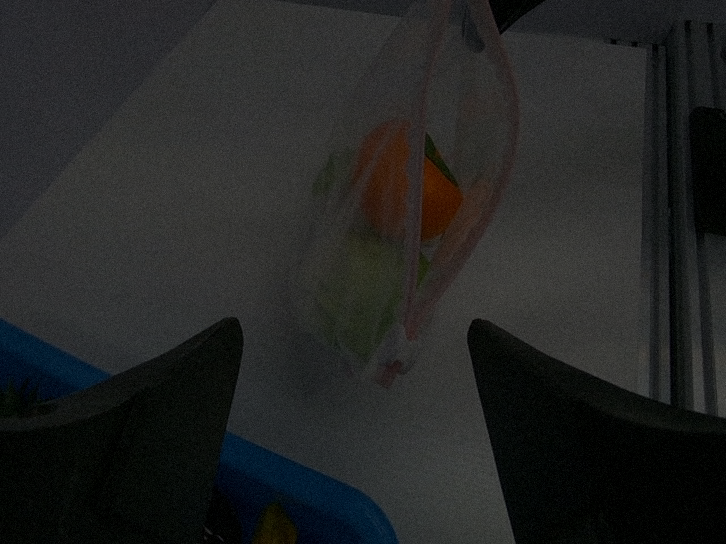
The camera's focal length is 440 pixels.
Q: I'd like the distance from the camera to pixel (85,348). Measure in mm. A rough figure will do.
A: 438 millimeters
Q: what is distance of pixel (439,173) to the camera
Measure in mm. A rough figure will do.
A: 274 millimeters
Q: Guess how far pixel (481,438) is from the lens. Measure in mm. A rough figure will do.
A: 375 millimeters
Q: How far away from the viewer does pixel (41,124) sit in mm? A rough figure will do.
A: 528 millimeters
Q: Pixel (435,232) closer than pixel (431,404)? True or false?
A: True
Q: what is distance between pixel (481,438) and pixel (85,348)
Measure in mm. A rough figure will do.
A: 390 millimeters
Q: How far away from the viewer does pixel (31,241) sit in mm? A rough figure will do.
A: 513 millimeters
